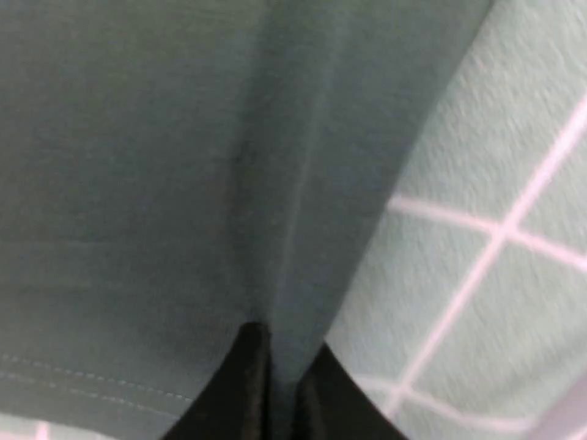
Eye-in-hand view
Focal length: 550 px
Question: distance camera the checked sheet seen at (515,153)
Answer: Estimated at 9.9cm.

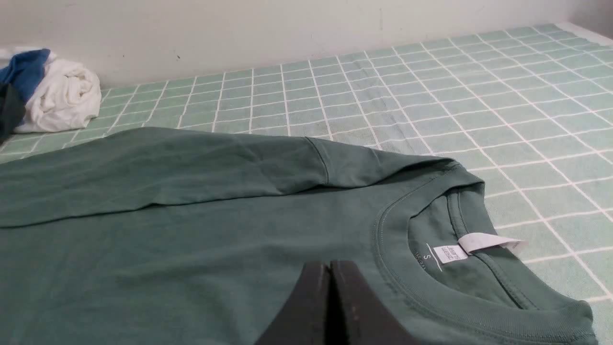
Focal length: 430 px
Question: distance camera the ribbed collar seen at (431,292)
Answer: Estimated at 30.1cm.

